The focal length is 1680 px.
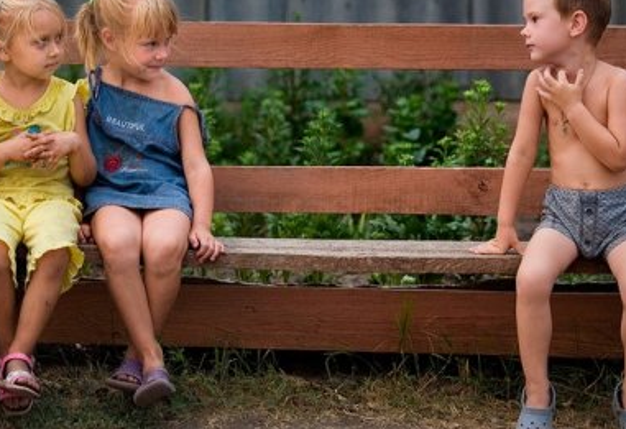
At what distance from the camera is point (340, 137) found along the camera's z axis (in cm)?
843

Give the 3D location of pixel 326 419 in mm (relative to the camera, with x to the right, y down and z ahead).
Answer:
(41, 639, 5208)

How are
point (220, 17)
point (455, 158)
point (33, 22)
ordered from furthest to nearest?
point (220, 17) → point (455, 158) → point (33, 22)

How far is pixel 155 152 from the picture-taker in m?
5.32

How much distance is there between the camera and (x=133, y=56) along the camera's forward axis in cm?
520

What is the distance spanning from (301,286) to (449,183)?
0.60m

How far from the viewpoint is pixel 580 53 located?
5145 millimetres

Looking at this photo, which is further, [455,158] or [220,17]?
[220,17]

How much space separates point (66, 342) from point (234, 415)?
2.31 ft

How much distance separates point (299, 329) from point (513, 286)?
73 centimetres

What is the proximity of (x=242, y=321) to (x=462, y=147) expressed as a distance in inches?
54.3

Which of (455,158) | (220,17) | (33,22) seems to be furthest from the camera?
(220,17)

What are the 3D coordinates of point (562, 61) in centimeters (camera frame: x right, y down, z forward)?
(76, -47, 515)

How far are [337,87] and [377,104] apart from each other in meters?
0.53

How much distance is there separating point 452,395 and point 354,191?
74 cm

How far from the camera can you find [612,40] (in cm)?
547

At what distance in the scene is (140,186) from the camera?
207 inches

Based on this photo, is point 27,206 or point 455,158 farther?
point 455,158

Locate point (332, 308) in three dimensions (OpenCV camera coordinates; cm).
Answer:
(7, 31, 554)

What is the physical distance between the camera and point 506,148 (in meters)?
6.57

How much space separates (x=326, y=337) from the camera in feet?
18.2

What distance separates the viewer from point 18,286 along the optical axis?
16.9 feet

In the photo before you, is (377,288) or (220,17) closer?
(377,288)
